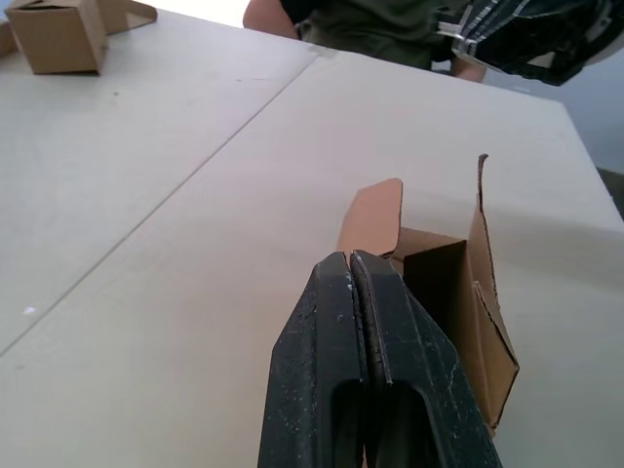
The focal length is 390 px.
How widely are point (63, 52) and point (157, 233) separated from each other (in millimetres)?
291

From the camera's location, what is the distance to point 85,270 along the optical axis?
0.240 m

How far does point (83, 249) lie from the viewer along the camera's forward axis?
0.830 feet

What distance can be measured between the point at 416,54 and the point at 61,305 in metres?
0.897

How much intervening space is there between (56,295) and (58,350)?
0.126 ft

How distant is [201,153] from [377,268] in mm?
310

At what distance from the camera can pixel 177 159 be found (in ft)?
1.127

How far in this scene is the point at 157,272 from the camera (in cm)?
24.6

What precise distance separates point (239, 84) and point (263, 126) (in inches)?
4.36

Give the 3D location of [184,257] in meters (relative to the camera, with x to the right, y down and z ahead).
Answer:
(-0.085, 0.018, 0.257)

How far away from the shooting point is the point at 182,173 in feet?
1.083

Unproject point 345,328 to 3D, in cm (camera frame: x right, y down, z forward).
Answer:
(0.6, 1.6, 6.3)

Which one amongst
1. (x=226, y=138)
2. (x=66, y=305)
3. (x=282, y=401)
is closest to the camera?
(x=282, y=401)

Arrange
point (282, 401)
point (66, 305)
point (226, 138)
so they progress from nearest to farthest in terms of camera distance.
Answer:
point (282, 401) < point (66, 305) < point (226, 138)

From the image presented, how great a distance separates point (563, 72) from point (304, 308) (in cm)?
20.3

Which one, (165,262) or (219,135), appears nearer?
(165,262)

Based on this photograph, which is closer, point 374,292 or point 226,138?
point 374,292

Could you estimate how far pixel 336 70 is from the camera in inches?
21.84

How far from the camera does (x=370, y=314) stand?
6.7 cm

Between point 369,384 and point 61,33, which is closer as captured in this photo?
point 369,384

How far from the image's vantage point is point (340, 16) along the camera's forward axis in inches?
34.87

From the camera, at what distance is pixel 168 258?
255 millimetres

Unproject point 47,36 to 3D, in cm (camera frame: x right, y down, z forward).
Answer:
(-27.7, -20.5, 39.9)
